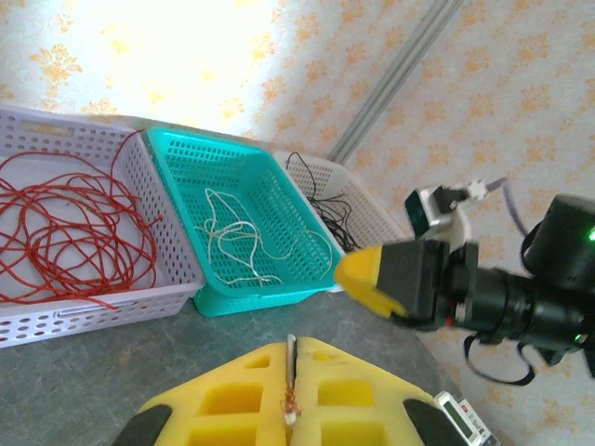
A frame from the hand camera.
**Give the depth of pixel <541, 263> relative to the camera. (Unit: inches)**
11.0 in or so.

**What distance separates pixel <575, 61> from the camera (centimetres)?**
Around 61.4 cm.

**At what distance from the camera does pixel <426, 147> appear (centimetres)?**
Roughly 80.4 cm from the viewpoint.

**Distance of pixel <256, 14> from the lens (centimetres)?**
Estimated at 58.2 cm.

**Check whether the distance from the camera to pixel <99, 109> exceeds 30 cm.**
yes

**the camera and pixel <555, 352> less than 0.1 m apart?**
no

